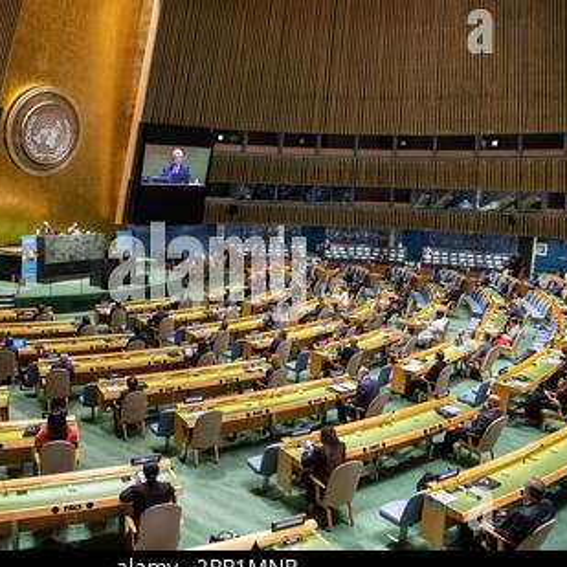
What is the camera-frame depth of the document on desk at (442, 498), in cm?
660.9
